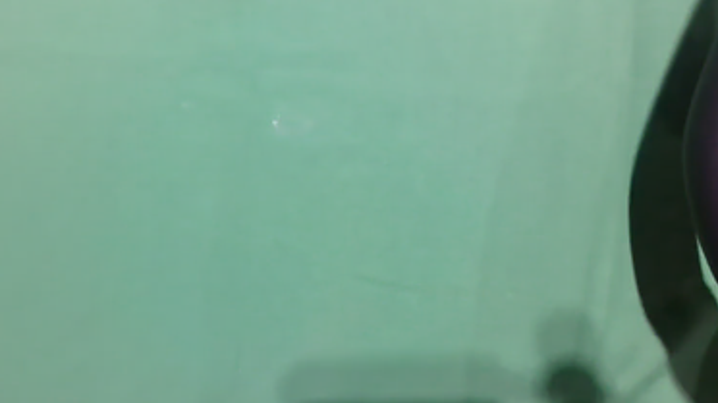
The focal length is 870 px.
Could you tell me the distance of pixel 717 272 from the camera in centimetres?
34.3

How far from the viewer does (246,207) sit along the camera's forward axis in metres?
0.422

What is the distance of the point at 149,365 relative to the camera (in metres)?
0.415

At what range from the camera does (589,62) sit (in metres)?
0.438

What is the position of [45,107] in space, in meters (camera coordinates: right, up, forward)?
(-0.152, 0.046, 0.417)

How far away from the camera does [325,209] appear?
425 mm

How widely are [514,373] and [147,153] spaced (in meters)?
0.208

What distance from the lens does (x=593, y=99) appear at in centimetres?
43.8

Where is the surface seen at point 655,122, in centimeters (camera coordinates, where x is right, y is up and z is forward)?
(14.2, 3.7, 44.0)

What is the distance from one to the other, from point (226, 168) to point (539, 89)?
6.14 inches

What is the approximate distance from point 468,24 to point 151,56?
154 millimetres

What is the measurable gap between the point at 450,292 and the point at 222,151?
13.0 cm

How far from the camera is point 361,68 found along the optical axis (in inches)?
16.94

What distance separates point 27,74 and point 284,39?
126 mm

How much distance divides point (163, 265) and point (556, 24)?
0.732 feet

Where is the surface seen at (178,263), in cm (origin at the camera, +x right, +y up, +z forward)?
(-8.8, -3.0, 41.8)

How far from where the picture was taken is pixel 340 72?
0.429 m

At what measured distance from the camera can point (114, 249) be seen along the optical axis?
41.6 centimetres
